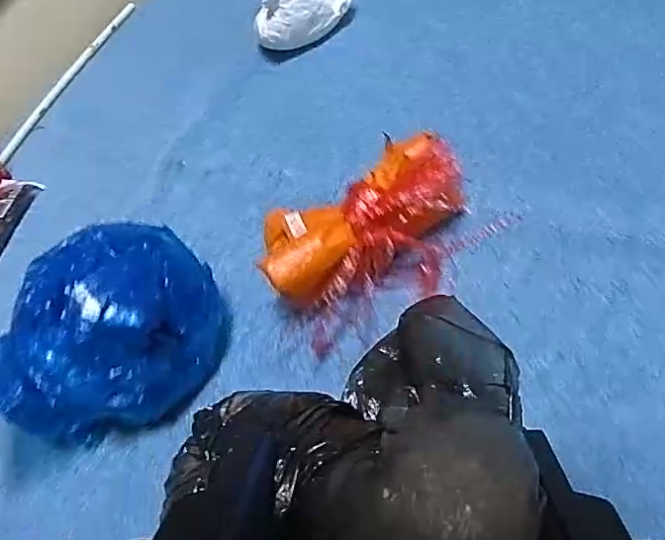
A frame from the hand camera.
- farther item, pixel (368,284) vs pixel (245,156): pixel (245,156)
- pixel (521,272) z-depth: 17.5 centimeters
- pixel (49,518) or pixel (380,481) nearer camera: pixel (380,481)
- 3D dist pixel (93,396) to pixel (49,518): 7.5 centimeters
- depth reading for pixel (132,470): 20.2 centimeters
- sensor-to-pixel (93,396) distance: 17.9 centimeters
- 3D dist pixel (368,284) to pixel (245,156): 11.5 centimeters
- distance between pixel (521,272) and pixel (380,481): 9.9 centimeters
